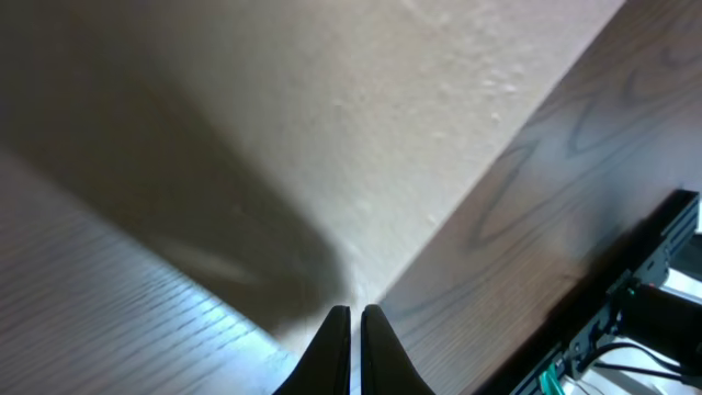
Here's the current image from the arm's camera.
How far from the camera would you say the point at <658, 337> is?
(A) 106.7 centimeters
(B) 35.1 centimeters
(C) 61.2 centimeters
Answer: B
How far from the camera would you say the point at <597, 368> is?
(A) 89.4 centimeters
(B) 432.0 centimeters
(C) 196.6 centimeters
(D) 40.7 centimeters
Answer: D
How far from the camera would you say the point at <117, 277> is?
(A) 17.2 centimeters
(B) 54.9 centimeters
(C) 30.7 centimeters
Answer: A
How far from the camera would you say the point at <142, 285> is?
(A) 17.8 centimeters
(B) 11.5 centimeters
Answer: A
